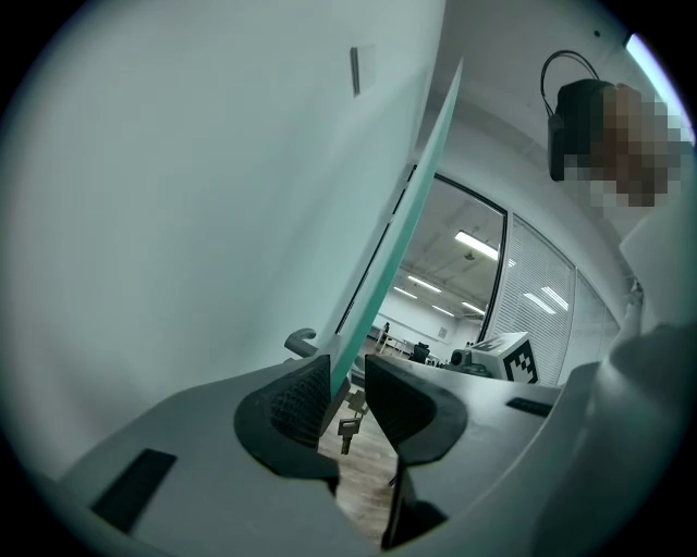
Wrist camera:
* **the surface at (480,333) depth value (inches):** 35.4
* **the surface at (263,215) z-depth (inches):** 7.2
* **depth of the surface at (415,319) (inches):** 152.5
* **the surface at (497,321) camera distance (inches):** 34.4
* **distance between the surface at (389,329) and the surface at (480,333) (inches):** 124.0
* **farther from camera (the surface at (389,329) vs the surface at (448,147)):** surface at (389,329)
